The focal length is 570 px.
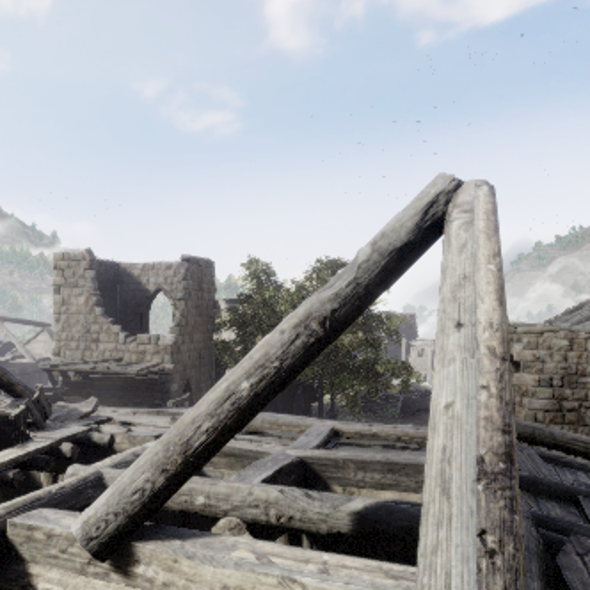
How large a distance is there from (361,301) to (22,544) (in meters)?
3.98

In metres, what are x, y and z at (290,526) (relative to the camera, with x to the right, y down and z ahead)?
(-0.08, 2.47, 5.96)

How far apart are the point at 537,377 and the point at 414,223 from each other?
17.5 meters

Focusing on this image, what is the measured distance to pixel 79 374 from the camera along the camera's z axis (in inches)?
973

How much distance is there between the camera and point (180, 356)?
82.2ft

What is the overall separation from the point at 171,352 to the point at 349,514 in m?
19.2

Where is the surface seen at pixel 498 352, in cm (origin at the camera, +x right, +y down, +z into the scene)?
(118, 37, 367)

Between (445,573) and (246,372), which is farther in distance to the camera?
(246,372)

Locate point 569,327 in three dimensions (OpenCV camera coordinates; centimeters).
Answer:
(898, 123, 2112)

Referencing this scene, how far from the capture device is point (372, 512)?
5.77 m

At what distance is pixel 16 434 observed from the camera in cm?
732

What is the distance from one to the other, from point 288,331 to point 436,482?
2470 mm

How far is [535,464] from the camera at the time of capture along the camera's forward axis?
27.4ft

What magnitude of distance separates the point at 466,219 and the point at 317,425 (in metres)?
6.21

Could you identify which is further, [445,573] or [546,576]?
[546,576]

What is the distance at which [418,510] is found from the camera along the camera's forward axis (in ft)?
18.7

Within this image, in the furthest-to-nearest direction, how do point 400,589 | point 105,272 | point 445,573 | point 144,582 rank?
point 105,272 → point 144,582 → point 400,589 → point 445,573

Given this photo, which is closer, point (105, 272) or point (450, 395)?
point (450, 395)

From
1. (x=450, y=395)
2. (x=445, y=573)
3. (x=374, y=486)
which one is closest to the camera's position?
(x=445, y=573)

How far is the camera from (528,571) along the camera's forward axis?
439 cm

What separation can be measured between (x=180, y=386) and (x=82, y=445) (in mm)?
16478

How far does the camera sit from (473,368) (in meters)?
3.49

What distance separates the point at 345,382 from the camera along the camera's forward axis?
104 feet
